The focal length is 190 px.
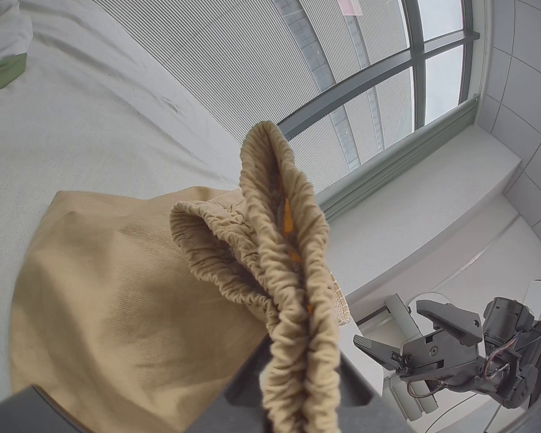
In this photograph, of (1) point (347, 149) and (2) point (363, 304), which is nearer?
(1) point (347, 149)

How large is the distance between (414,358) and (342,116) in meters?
1.537

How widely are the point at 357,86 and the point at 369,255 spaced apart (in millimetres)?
1490

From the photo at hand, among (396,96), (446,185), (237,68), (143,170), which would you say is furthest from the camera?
(446,185)

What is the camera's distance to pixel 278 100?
120.3 centimetres

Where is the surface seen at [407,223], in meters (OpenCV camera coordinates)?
(1.375, 0.044, 1.644)

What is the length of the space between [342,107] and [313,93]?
0.229 meters

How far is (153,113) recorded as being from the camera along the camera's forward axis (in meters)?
0.382

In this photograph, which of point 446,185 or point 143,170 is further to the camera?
point 446,185

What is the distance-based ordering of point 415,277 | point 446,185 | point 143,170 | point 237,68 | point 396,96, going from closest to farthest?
point 143,170
point 237,68
point 396,96
point 446,185
point 415,277

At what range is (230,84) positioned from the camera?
101.5cm

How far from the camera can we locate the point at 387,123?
147.8 centimetres

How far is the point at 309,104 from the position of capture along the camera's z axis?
1259 mm

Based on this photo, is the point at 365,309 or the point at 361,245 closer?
the point at 361,245

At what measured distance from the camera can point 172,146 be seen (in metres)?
0.379

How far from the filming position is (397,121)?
149.5cm

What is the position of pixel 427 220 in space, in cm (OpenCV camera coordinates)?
(157.5, 1.3, 156.3)

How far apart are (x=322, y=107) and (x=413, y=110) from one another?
109.2 centimetres

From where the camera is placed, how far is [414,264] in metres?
1.948

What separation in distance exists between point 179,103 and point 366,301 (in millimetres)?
2575

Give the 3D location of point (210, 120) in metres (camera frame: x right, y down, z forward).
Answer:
(-0.294, -0.465, 0.879)

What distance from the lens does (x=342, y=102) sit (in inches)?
46.69

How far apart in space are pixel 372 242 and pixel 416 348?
5.950 ft
